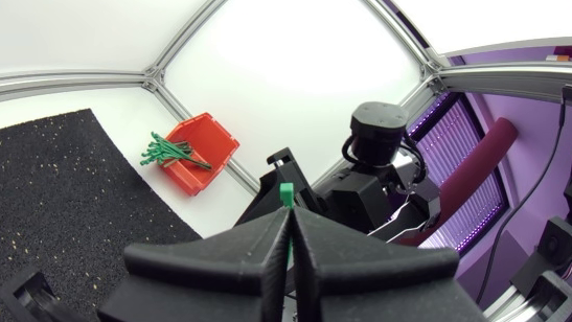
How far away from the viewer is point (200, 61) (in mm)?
734

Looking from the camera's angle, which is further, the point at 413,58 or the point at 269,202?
the point at 413,58

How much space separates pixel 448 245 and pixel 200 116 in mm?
3807

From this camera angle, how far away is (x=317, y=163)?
32.40 inches

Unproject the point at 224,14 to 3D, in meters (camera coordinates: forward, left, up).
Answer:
(0.681, 0.215, 0.501)

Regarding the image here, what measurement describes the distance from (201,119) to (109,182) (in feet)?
1.099

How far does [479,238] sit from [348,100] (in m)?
3.767

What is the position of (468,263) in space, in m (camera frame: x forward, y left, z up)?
(2.319, -2.507, -1.469)

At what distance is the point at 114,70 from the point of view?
538 mm

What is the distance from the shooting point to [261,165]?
83.4 cm

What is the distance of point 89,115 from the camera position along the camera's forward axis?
38.6cm

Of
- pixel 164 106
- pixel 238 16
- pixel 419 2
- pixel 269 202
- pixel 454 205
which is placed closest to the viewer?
pixel 269 202

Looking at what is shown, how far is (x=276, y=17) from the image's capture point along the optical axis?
0.681 metres

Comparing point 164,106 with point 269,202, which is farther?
point 164,106

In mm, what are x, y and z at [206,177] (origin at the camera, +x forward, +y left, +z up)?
(656, 229, -48)

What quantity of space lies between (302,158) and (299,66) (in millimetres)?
313

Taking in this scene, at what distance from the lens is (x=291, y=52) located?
716mm

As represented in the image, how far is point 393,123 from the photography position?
222 millimetres

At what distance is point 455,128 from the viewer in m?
2.386

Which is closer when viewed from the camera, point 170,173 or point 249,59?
point 170,173

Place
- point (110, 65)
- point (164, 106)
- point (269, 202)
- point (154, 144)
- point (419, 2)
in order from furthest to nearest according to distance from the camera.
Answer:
point (164, 106) → point (110, 65) → point (419, 2) → point (154, 144) → point (269, 202)

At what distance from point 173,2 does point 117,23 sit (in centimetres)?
19.1

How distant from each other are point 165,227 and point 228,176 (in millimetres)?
387
